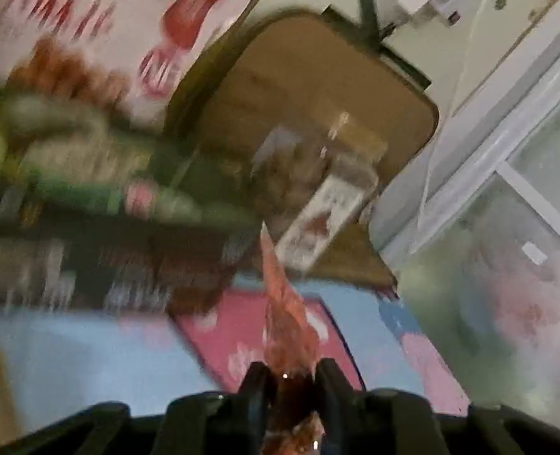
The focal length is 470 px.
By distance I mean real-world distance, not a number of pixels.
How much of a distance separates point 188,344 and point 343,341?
0.190 metres

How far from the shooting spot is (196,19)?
0.381 m

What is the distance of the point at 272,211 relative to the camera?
42.1 cm

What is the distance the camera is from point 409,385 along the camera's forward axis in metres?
0.466

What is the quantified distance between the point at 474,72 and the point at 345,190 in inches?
15.99

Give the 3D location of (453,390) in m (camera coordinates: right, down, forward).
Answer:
(0.216, 0.201, 0.529)

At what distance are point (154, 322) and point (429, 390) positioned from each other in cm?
33.2

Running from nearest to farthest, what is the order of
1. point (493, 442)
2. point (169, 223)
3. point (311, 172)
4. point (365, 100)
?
point (493, 442) → point (169, 223) → point (311, 172) → point (365, 100)

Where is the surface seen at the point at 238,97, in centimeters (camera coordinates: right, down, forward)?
(-4.5, -14.0, 49.0)

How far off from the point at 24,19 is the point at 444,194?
0.627m

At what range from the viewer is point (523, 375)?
1.922 feet

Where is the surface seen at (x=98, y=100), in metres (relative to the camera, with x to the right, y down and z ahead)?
(-0.139, -0.099, 0.331)

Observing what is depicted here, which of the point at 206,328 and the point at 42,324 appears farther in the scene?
the point at 206,328

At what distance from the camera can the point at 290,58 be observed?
0.483 meters

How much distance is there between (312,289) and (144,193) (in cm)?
27.1

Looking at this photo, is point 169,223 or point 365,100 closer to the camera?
point 169,223

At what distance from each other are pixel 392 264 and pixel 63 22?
1.971 ft

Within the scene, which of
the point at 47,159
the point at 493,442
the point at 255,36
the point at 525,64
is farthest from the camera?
the point at 525,64

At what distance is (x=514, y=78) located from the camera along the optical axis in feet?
2.135

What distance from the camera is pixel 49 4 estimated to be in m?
0.277

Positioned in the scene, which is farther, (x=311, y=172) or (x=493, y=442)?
(x=311, y=172)

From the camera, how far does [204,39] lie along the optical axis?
1.294 feet

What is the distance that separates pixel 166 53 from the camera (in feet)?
1.183
